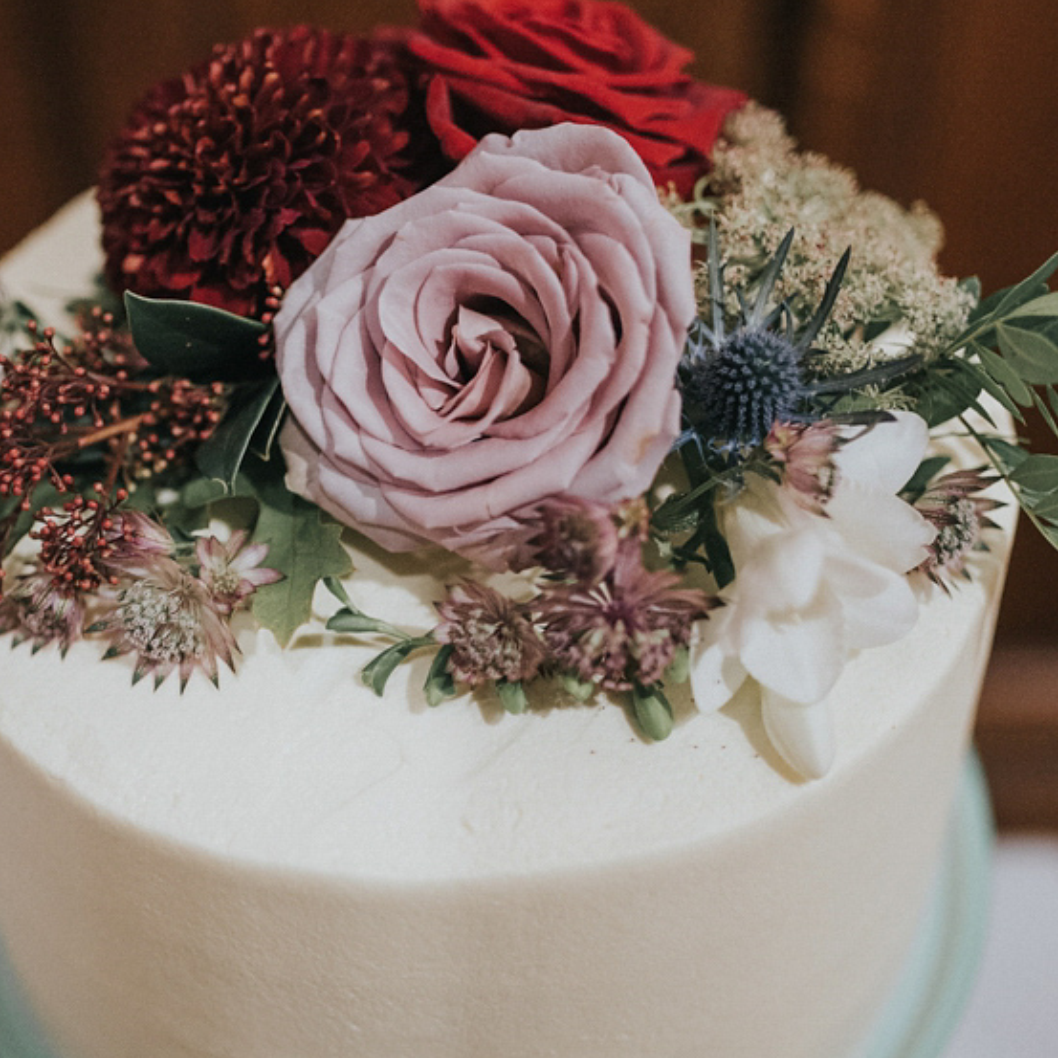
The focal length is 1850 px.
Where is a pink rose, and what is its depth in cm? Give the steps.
Location: (490, 345)
Edges: (310, 496), (655, 198)
Span in the image = sqrt((655 - 310)**2 + (496 - 198)**2) = 456 px
Actual span ~ 7.5 cm
Depth = focal length * actual span / span in the image = 1850 * 7.5 / 456 = 30.4 cm
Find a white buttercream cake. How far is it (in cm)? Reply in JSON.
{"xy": [442, 905], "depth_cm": 30.9}
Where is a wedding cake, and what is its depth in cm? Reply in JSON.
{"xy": [471, 605], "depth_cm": 32.0}
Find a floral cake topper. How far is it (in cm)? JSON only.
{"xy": [496, 383], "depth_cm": 30.6}
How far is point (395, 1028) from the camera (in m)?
0.33
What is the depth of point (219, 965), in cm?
33.1
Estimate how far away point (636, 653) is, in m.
0.31
